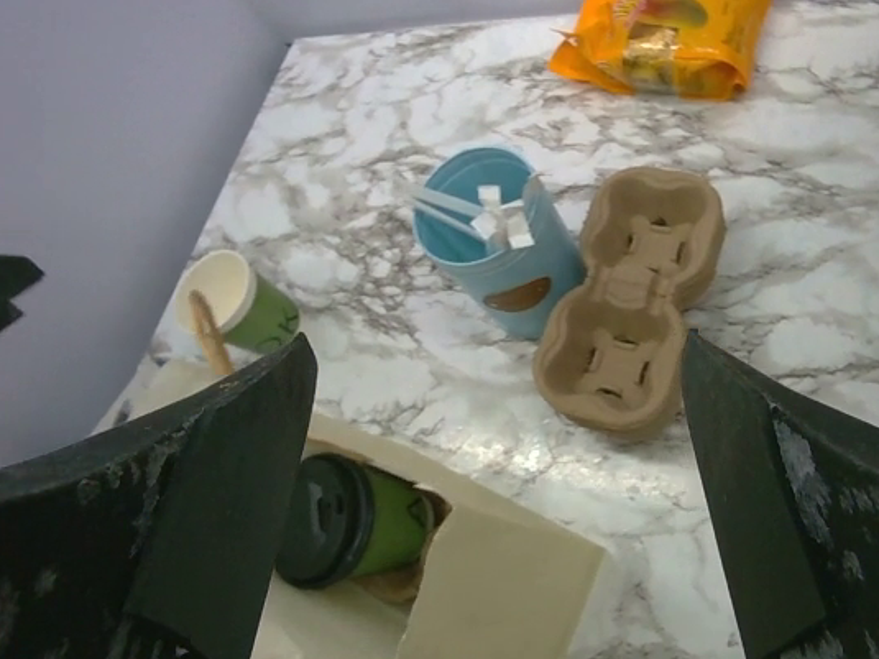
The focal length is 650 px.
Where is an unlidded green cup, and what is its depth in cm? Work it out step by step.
Position in the image: (257, 317)
Endpoints: (182, 282), (299, 319)
Apparent size = √((299 - 182)² + (319 - 282)²) = 123 px
Physical size ≈ 11.9 cm
Depth = focal length · physical size / apparent size = 650 · 11.9 / 123 = 62.9 cm
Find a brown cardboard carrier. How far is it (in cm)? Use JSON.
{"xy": [607, 360], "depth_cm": 52.0}
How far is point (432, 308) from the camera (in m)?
0.653
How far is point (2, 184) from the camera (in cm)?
65.0
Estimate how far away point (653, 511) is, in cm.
50.1
